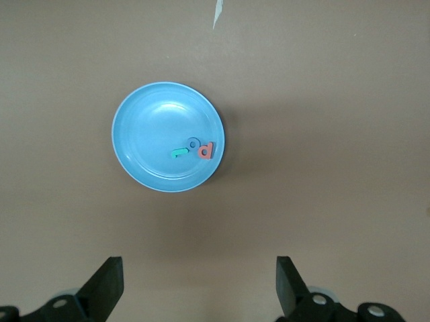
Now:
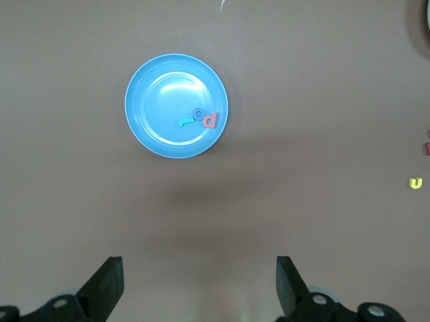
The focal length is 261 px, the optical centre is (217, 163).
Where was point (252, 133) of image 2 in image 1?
[253, 161]
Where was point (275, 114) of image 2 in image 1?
[278, 141]
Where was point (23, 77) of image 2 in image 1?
[5, 110]
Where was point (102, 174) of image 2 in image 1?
[95, 207]
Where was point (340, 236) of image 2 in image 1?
[352, 266]
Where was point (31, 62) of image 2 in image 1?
[12, 95]
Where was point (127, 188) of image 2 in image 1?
[122, 220]
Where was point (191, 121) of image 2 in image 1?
[185, 152]
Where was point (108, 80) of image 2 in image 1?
[93, 110]
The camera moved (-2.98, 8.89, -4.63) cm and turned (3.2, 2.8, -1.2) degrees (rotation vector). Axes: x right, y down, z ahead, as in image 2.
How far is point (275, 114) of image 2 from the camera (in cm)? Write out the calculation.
Same point in image 1: (278, 141)
Lens distortion: small
Corrected for the turn = (278, 141) rotated by (-3.2, -2.8, 1.2) degrees = (265, 157)
Parallax in y = 157 - 114 = 43 px
Pixels from centre = 157 - 163 = -6 px
Depth = (focal length * move down - pixels from centre * move ahead) / parallax = (261 * 8.89 - (-6) * (-4.63)) / 43 = (2320.29 - 27.78) / 43 = 2292.51 / 43 = 53.3 cm
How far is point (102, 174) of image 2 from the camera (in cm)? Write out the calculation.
Same point in image 1: (95, 207)
Lens distortion: small
Corrected for the turn = (95, 207) rotated by (-3.2, -2.8, 1.2) degrees = (77, 221)
Parallax in y = 221 - 174 = 47 px
Pixels from centre = 221 - 163 = 58 px
Depth = (focal length * move down - pixels from centre * move ahead) / parallax = (261 * 8.89 - 58 * (-4.63)) / 47 = (2320.29 - (-268.54)) / 47 = 2588.83 / 47 = 55.1 cm
